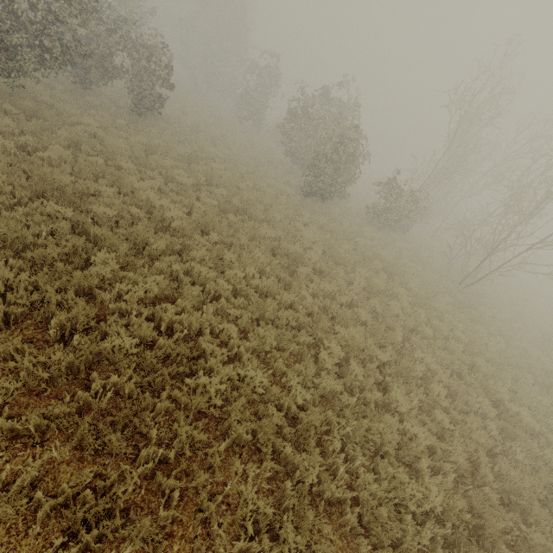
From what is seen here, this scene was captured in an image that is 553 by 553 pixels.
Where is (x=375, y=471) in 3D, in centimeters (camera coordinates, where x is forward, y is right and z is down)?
(506, 181, 357)

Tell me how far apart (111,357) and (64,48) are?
12.1 metres

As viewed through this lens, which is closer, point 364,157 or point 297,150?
point 364,157

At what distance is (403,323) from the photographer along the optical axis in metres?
10.1

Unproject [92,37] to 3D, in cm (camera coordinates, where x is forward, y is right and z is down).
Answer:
(1406, -934, -1215)

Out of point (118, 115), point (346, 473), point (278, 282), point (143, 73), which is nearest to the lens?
point (346, 473)

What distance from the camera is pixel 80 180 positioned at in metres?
8.09

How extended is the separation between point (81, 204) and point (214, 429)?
6154 millimetres

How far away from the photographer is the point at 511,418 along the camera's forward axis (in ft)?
25.7

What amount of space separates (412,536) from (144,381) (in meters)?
4.71

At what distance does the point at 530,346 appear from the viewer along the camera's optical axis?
13.7 metres

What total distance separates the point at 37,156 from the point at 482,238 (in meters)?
20.8

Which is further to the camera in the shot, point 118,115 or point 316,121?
point 316,121

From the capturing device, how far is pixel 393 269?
13.0m

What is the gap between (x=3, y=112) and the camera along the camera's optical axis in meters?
9.34

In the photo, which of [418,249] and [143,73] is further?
[418,249]

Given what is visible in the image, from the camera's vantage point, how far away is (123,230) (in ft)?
23.3

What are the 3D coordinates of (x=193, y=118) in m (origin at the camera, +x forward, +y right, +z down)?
(23.31, -6.96, -13.30)

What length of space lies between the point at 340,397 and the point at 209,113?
30.4 m

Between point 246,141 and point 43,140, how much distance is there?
19478 millimetres

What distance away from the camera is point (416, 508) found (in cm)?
459

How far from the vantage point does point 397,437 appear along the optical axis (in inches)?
210

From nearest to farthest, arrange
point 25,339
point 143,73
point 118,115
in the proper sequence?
point 25,339, point 118,115, point 143,73
